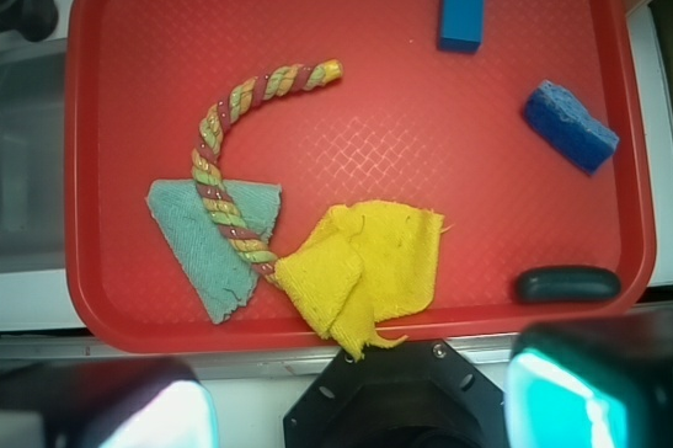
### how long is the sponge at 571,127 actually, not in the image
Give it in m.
0.065 metres

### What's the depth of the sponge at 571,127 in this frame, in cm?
25.4 centimetres

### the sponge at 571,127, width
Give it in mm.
31 millimetres

